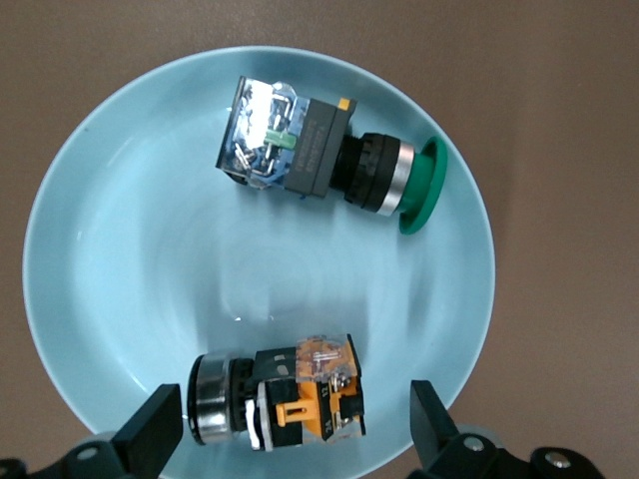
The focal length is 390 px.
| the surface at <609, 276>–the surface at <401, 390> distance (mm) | 113 |
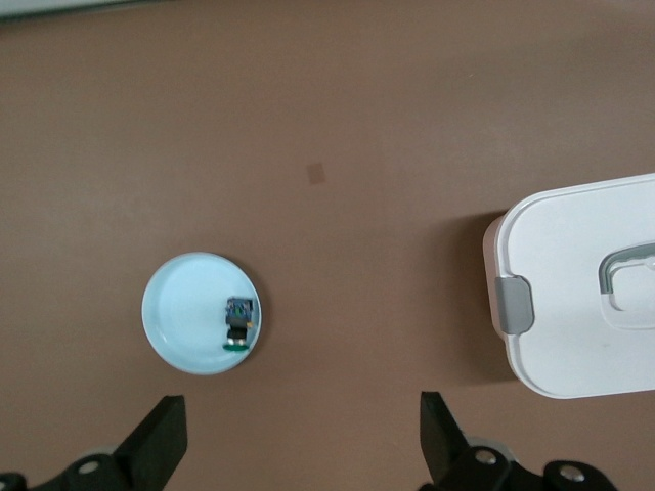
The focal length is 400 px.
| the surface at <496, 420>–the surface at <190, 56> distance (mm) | 722 |
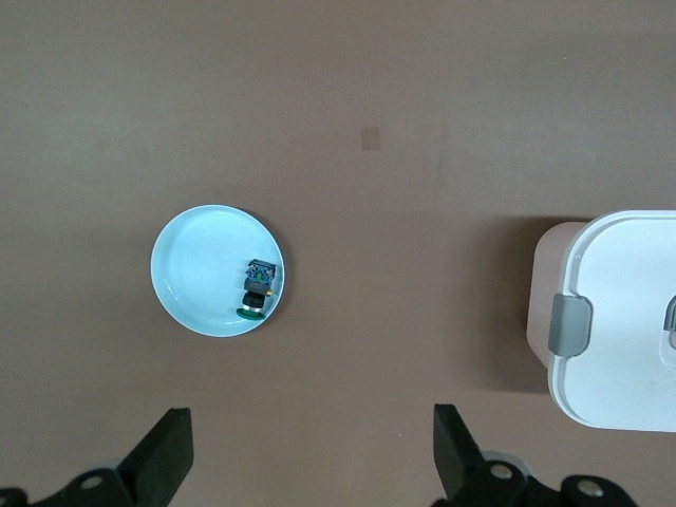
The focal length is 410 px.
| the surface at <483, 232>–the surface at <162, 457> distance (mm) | 506 |
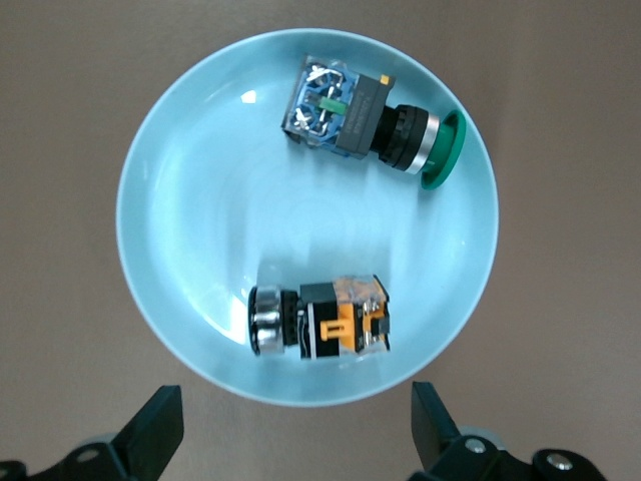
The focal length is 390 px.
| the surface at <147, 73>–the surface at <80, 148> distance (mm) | 49 |
